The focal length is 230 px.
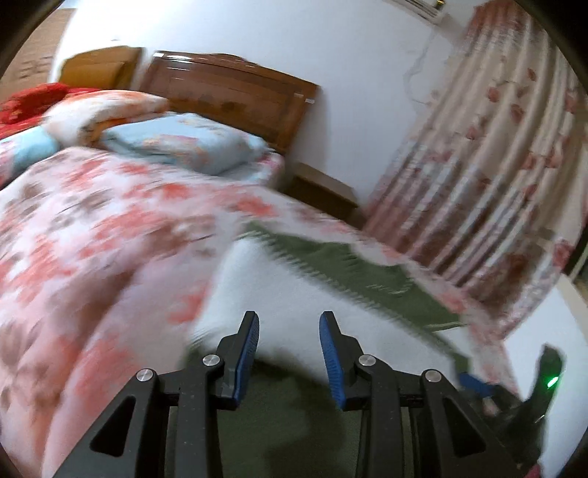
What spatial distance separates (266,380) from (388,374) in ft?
0.354

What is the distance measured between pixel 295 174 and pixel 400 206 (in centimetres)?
68.0

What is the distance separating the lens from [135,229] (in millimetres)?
205

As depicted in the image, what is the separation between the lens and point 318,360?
16.4cm

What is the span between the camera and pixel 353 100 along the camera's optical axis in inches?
51.38

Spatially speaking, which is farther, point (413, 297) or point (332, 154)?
point (332, 154)

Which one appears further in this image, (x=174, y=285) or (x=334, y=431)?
(x=174, y=285)

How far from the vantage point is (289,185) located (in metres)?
1.411

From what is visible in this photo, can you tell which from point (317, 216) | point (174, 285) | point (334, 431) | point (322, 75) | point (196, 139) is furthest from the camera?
point (322, 75)

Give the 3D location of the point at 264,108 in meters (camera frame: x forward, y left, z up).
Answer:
(1.357, 0.177, 1.058)

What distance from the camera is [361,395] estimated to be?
61mm

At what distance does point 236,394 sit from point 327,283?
0.205 meters

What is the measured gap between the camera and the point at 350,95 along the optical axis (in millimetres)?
1288

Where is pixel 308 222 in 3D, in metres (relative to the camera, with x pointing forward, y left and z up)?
(0.392, -0.033, 0.061)

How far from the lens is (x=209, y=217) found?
28.4cm

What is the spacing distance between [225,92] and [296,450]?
1.853 m

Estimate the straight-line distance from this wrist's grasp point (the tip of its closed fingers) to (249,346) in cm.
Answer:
4.5

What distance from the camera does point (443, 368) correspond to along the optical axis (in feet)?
0.696

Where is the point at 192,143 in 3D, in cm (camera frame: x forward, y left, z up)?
(68.9, 35.1, 41.1)

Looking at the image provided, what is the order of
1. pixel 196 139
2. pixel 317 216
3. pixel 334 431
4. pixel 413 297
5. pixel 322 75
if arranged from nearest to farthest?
pixel 334 431 < pixel 413 297 < pixel 317 216 < pixel 196 139 < pixel 322 75

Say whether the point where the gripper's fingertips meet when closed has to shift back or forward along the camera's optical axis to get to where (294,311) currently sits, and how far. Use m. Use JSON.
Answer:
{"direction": "forward", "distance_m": 0.065}

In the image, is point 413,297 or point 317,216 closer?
point 413,297

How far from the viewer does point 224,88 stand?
1283 mm

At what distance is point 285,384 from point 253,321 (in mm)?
78

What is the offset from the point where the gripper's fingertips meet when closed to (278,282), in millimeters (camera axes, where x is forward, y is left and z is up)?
(84, 11, 10)

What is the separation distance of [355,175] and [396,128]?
51.7cm

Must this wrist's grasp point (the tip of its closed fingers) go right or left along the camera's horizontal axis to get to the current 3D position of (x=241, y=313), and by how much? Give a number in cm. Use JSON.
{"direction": "left", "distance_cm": 3.7}
